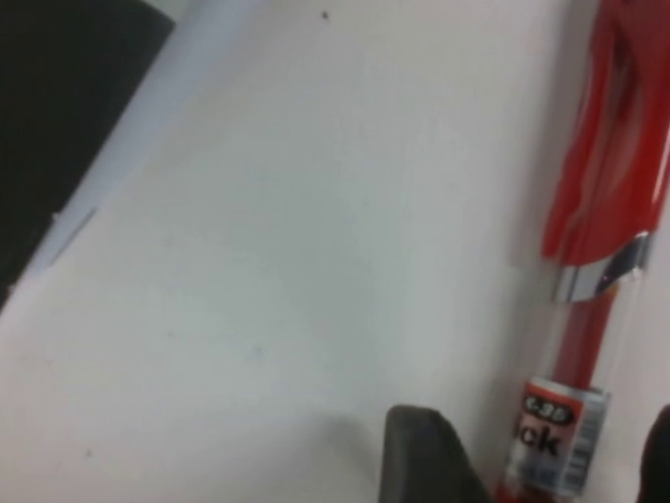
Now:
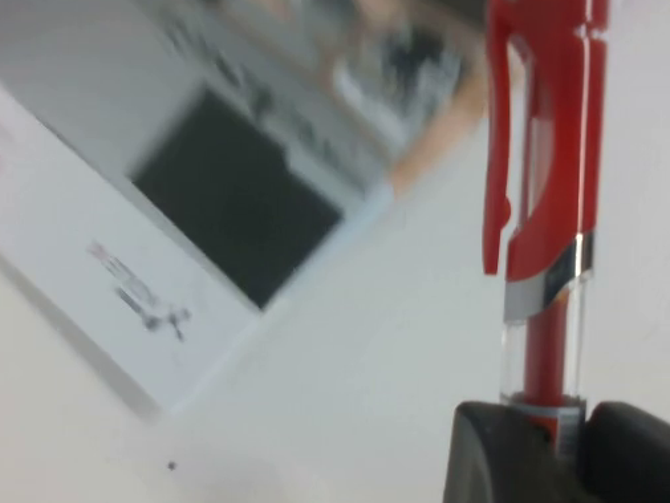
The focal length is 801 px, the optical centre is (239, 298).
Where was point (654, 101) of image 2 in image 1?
out of view
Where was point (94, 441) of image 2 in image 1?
out of view
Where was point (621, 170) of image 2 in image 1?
out of view
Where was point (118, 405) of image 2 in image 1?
out of view
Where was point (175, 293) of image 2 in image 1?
out of view
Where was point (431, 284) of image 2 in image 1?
[372, 95]
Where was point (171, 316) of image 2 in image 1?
out of view
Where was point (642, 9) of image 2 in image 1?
out of view
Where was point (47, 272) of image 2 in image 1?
out of view
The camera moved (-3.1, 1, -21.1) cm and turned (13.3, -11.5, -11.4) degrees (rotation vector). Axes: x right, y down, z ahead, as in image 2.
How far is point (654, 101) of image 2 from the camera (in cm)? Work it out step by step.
Same point in image 1: out of view, so can't triangulate
Estimated depth ~ 32.1 cm
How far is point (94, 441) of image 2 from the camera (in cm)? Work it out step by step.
Same point in image 1: out of view, so can't triangulate
Estimated depth ~ 34.7 cm
